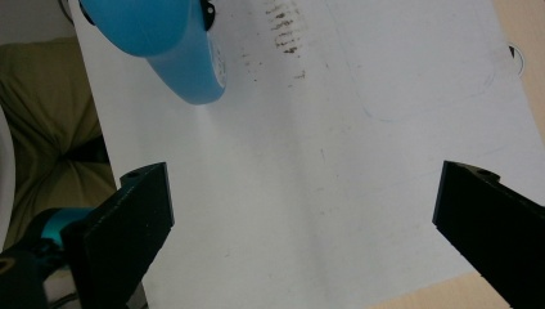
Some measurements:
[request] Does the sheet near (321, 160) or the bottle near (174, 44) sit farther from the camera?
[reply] the sheet
